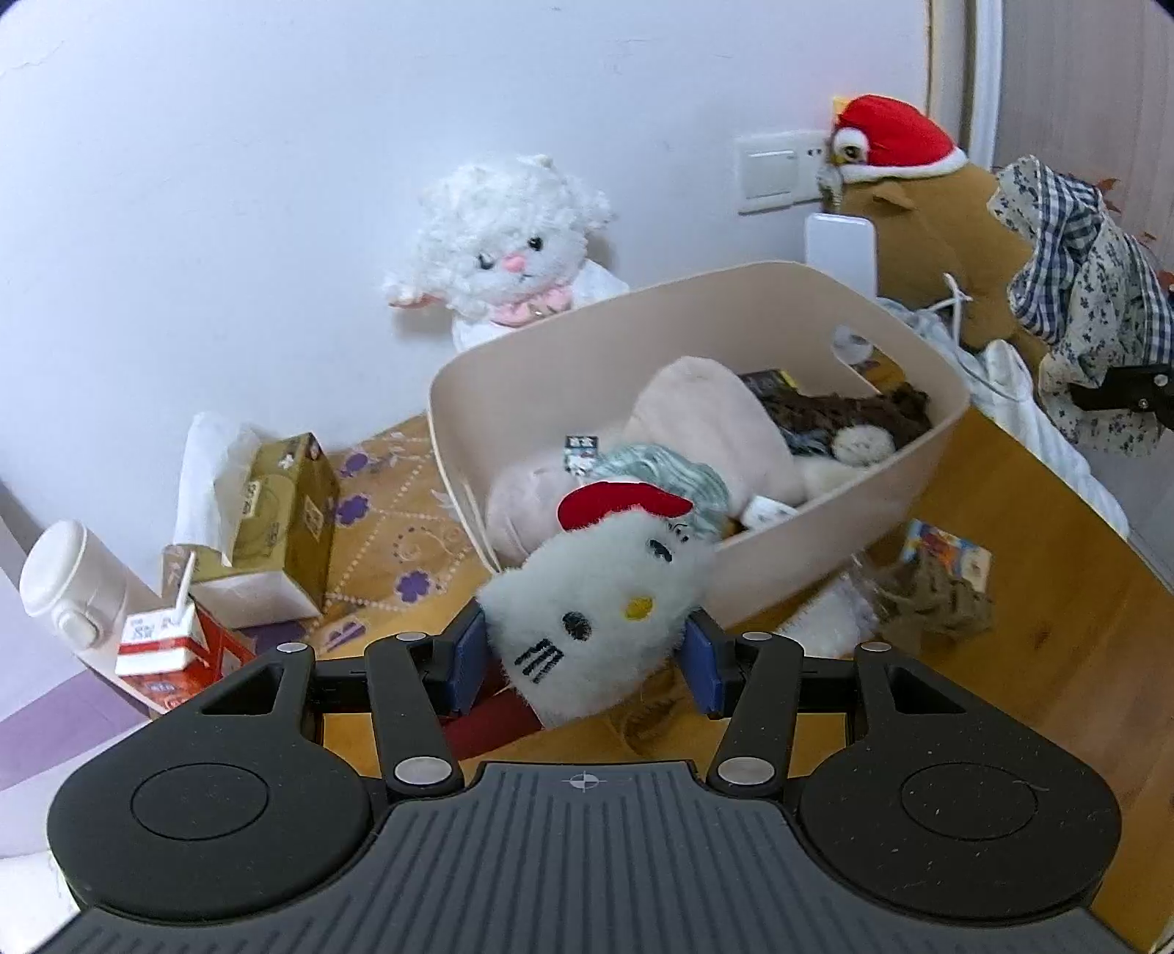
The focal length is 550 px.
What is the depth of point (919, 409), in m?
0.298
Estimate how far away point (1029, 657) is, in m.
0.255
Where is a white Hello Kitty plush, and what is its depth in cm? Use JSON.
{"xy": [594, 616], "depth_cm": 13.0}
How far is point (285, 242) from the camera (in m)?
0.341
